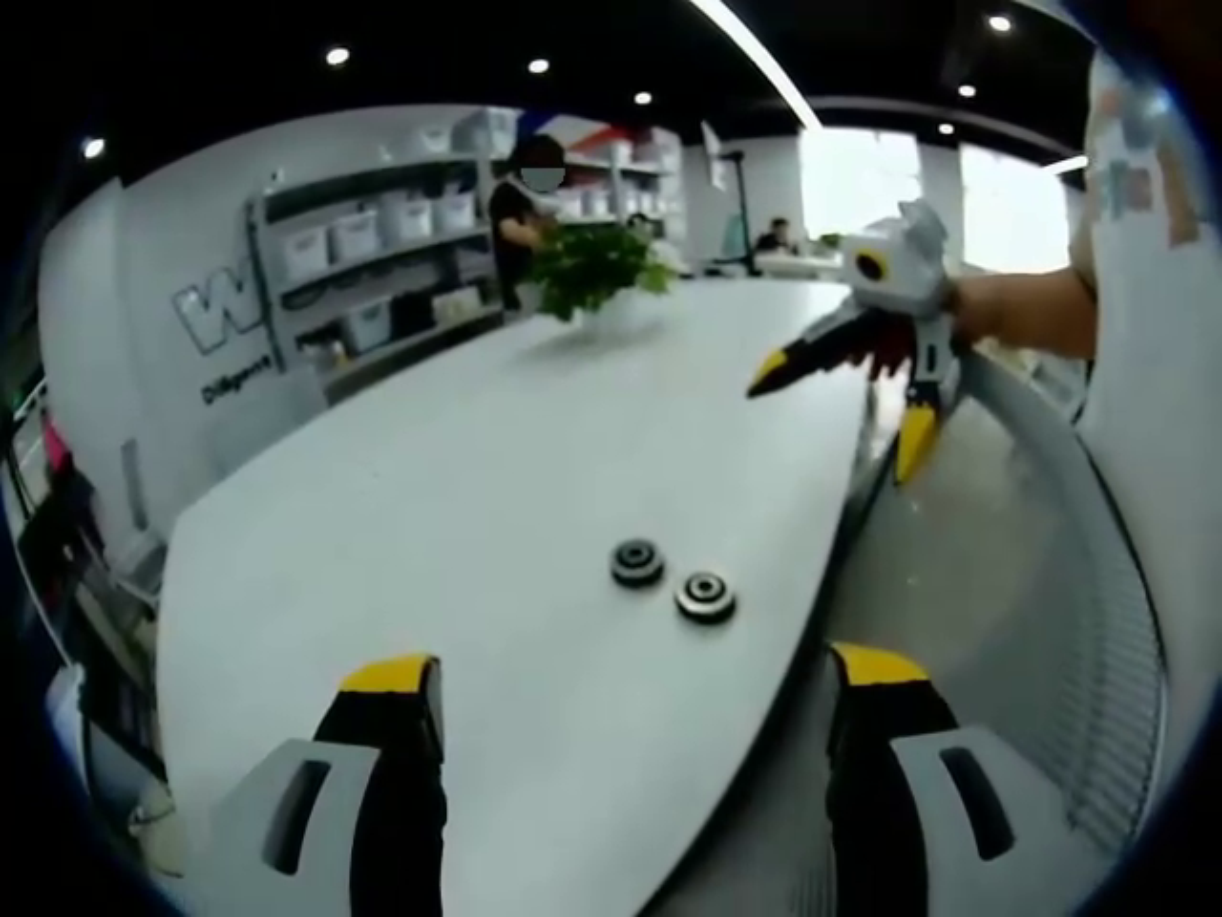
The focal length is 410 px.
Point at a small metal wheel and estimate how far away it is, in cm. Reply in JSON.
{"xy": [707, 600], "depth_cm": 27.2}
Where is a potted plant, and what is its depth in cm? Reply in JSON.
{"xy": [587, 266], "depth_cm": 81.4}
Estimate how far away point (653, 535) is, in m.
0.361
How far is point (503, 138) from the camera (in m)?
1.944
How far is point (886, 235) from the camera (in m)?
0.190
